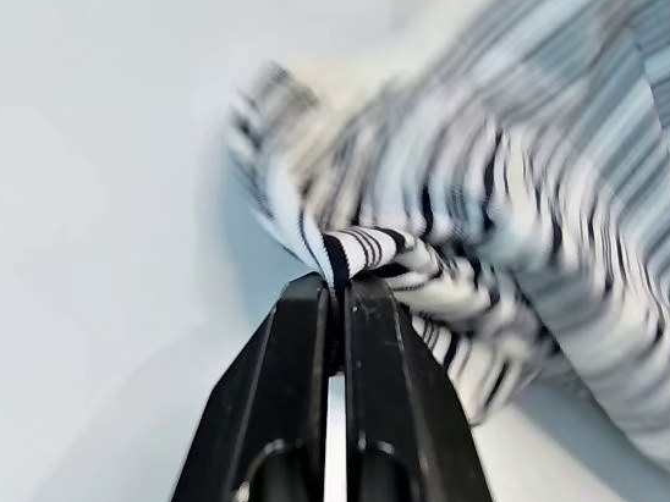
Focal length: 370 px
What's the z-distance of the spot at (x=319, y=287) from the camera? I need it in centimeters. 7.9
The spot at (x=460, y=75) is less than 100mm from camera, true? nope
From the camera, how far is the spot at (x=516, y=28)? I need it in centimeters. 16.7
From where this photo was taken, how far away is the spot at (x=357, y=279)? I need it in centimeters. 8.4
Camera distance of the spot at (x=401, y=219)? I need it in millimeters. 117
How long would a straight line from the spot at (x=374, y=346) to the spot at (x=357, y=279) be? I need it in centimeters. 2.2
